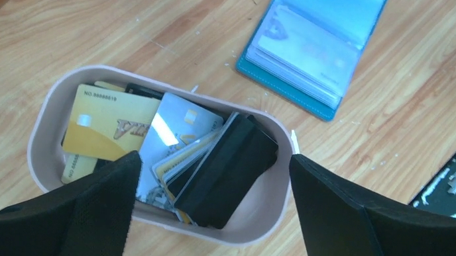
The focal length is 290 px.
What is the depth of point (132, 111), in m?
0.23
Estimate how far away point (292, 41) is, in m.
0.26
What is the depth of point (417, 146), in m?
0.28
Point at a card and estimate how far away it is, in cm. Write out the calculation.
Location: (113, 115)
Edge pixels: (70, 117), (147, 133)
Apparent span = sqrt((147 - 70)^2 + (133 - 117)^2) = 79 px
Real span: about 5.9 cm
Distance = focal length * real span / apparent span = 290 * 5.9 / 79 = 21.7 cm
